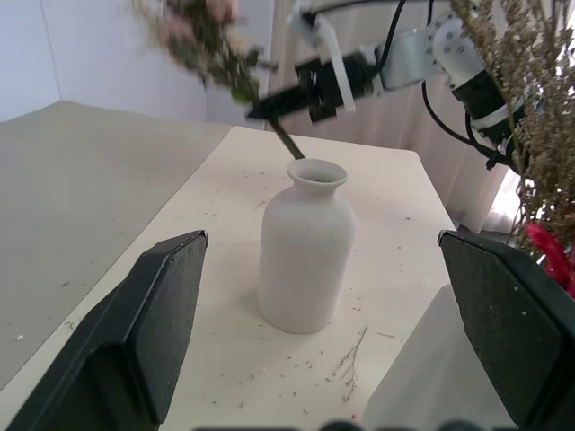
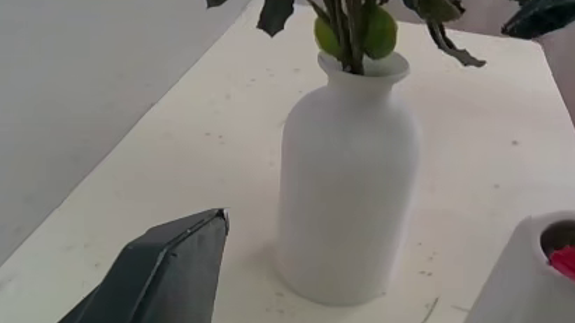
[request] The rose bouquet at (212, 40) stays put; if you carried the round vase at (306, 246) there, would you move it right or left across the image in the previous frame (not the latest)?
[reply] Left.
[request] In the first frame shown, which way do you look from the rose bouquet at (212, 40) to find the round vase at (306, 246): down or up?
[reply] Down.
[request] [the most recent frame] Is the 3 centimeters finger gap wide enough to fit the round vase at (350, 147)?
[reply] No.
